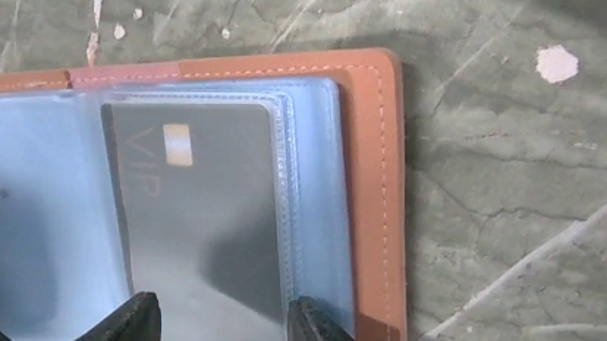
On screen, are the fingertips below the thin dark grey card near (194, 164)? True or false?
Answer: true
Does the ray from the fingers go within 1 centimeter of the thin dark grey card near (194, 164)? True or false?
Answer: false
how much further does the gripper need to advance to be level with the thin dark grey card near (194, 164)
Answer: 1.1 inches
